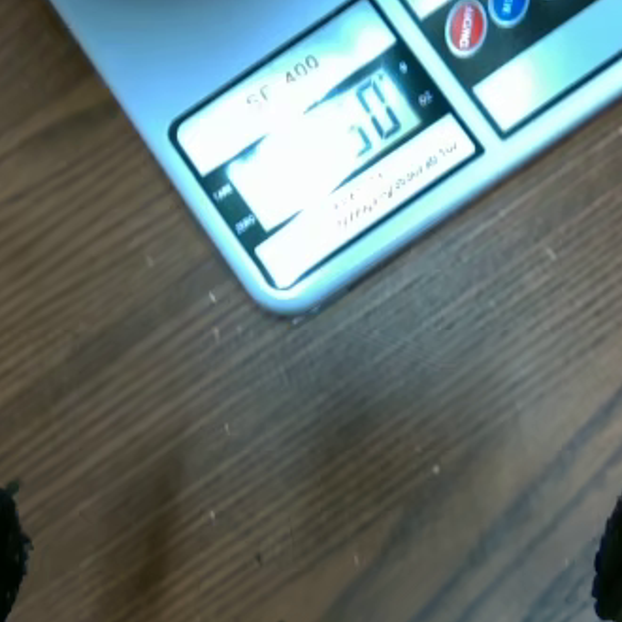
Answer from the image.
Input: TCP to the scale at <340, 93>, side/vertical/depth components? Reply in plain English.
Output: Relative to the jaws and in their own frame, the scale at <340, 93> is 0.5 centimeters to the right, 5.2 centimeters up and 10.4 centimeters forward.
